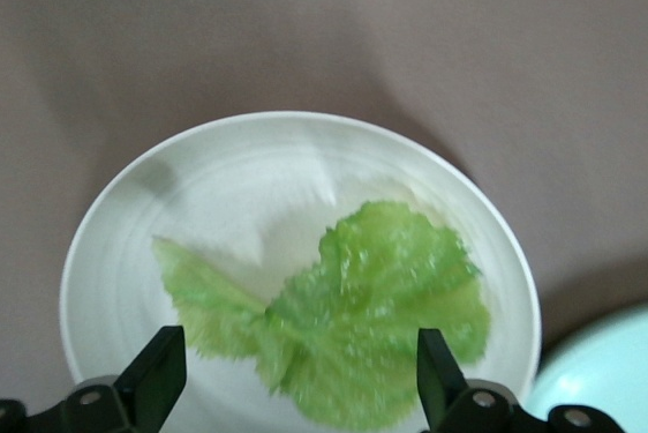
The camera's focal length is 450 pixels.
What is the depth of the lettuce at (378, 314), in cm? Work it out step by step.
Real size ≈ 14.7 cm
Endpoints: (195, 347), (479, 297)
Apparent size = √((479 − 195)² + (347 − 297)²) = 288 px
Depth = focal length × real size ÷ apparent size = 450 × 14.7 ÷ 288 = 23.0 cm
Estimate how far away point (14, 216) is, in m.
0.23
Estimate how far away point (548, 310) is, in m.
0.23
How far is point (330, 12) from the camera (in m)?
0.19
